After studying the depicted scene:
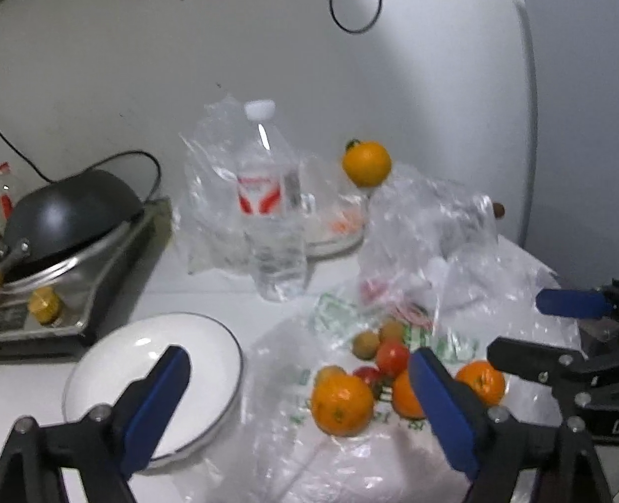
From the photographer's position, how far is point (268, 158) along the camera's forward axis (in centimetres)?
29.3

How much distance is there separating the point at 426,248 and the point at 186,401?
271 millimetres

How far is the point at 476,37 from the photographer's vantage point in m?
0.544

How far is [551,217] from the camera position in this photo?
1.563 feet

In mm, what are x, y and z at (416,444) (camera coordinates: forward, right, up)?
(175, 78, -136)

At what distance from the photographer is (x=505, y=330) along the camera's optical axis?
0.243 metres

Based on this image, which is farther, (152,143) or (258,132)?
(152,143)

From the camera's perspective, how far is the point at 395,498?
0.138 m

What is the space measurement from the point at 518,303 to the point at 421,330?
10.5cm

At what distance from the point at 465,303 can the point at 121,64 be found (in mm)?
751

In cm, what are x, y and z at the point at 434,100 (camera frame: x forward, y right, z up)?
(61.0, 29.6, 35.7)

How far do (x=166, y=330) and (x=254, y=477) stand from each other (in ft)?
0.594

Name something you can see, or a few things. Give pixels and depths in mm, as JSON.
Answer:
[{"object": "cooker", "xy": [72, 227], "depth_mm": 346}, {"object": "empty white plate", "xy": [200, 346], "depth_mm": 267}]

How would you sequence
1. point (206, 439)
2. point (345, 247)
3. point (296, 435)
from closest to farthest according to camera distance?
point (206, 439) → point (296, 435) → point (345, 247)

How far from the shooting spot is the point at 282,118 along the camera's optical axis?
58.9 cm

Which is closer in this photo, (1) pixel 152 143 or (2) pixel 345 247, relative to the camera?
(2) pixel 345 247

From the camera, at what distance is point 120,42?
17.60 inches

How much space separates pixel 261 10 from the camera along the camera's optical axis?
481 mm
